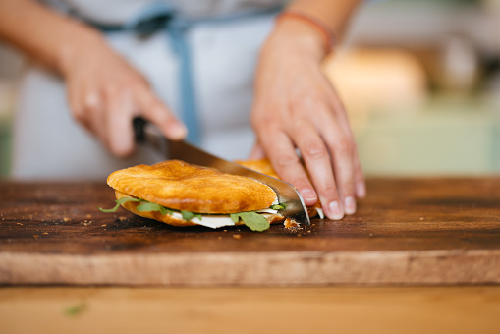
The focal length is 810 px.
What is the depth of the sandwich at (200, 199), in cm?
54.7
